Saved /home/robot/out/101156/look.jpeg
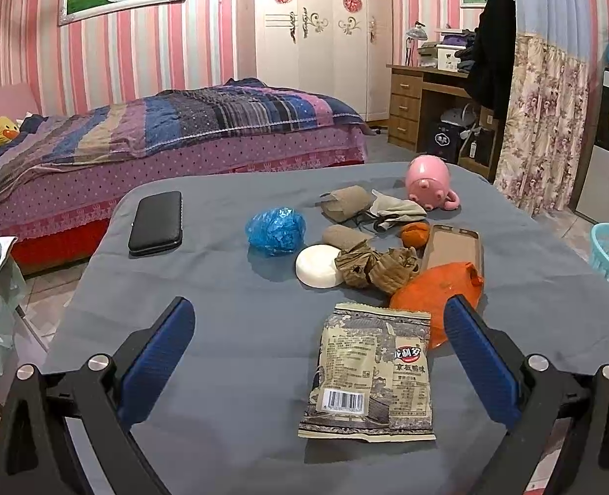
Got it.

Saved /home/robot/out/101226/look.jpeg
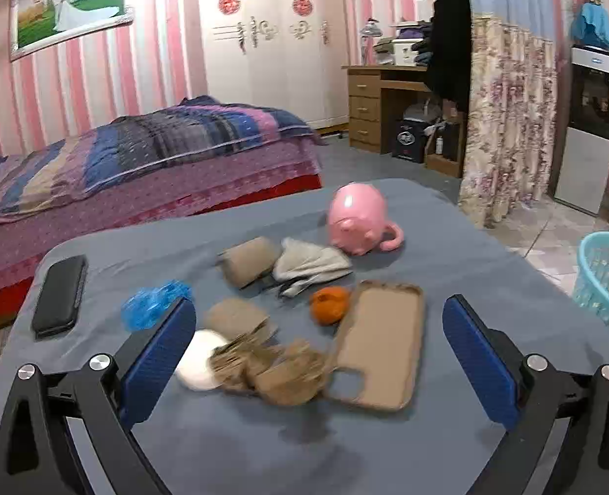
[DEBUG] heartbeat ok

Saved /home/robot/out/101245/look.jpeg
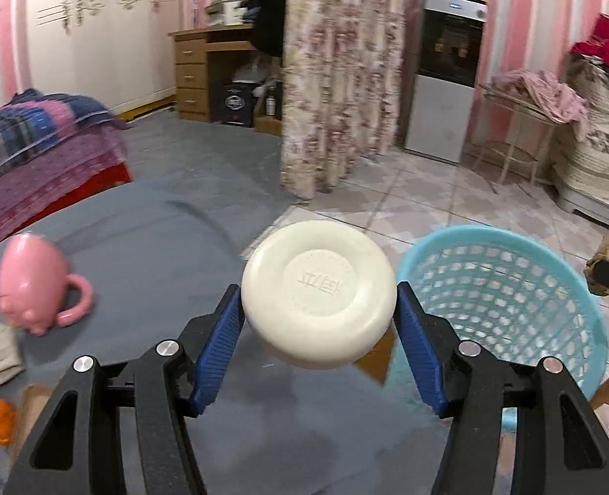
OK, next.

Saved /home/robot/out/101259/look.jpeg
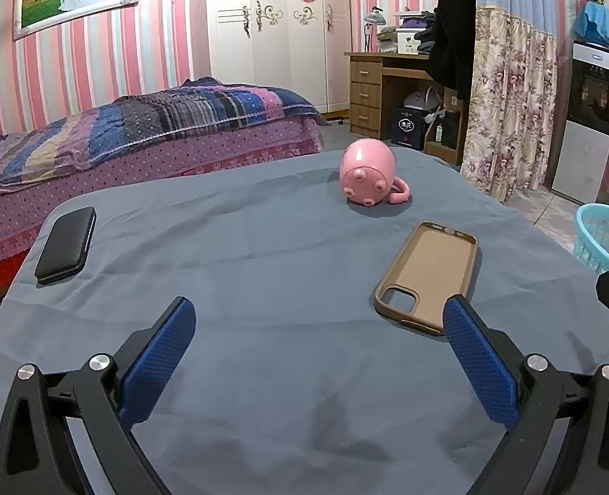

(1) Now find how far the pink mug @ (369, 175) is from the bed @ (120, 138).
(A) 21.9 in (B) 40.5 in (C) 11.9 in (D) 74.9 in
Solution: B
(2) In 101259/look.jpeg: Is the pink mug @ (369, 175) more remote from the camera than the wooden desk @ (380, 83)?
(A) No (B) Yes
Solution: A
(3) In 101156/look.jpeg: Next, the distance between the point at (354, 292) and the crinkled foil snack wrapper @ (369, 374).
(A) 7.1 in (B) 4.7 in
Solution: B
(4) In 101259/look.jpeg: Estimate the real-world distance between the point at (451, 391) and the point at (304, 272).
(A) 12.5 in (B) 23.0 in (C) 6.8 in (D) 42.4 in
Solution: C
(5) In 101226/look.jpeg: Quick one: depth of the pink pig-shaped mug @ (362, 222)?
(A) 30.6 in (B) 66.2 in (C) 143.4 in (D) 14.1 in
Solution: D
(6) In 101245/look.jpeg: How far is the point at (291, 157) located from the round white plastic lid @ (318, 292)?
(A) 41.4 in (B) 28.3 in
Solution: A
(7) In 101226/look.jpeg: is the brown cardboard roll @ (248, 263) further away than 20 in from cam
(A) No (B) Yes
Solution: A
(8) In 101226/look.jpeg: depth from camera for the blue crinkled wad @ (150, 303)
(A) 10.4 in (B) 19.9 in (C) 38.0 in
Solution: A
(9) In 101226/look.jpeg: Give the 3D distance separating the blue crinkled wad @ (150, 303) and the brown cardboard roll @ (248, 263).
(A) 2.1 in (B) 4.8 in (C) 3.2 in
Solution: B
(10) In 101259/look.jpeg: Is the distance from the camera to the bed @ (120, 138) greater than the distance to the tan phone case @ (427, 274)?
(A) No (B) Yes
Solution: B
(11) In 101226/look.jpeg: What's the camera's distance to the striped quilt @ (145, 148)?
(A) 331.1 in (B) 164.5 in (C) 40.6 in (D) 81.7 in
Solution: C
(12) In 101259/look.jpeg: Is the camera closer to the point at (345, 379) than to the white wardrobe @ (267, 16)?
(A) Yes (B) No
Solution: A
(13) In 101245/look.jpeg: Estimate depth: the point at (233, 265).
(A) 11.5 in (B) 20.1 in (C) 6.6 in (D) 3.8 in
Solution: A
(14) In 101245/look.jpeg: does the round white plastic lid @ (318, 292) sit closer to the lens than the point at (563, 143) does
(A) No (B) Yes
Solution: B
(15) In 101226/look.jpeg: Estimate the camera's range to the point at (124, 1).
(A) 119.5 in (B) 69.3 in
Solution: B
